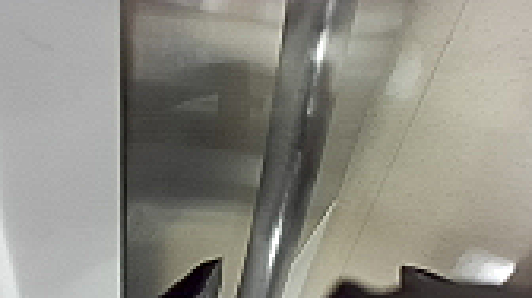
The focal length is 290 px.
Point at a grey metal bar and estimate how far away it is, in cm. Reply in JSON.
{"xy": [318, 23], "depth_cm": 12.8}
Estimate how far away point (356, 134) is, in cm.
86.5
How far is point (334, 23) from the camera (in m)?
0.129
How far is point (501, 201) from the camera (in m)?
0.730
